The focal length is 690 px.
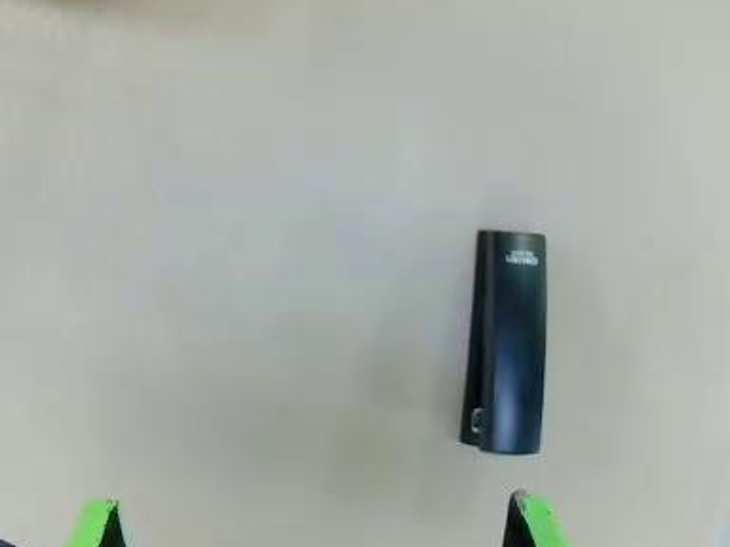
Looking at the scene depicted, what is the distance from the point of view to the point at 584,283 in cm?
34.2

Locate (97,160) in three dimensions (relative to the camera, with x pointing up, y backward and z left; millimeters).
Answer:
(60, -338, 137)

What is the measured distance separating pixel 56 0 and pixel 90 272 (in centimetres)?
15.1

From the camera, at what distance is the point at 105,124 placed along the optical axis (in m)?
0.34

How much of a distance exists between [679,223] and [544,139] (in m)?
0.09

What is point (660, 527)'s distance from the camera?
0.35m

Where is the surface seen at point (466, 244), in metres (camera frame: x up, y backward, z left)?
(0.015, -0.338, -0.050)

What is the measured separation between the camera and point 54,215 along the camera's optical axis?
0.34 metres

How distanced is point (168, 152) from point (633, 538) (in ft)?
1.07

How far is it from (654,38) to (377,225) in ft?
0.60

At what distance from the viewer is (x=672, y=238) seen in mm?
340

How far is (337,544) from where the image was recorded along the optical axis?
1.142 ft

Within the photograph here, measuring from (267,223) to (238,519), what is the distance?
0.515ft

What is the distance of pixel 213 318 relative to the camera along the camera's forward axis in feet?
1.12

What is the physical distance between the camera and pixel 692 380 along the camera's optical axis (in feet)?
1.13

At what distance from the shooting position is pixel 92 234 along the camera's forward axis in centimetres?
34.1

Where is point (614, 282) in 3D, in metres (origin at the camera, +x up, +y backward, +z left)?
(-0.004, -0.341, -0.129)

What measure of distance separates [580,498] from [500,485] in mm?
47
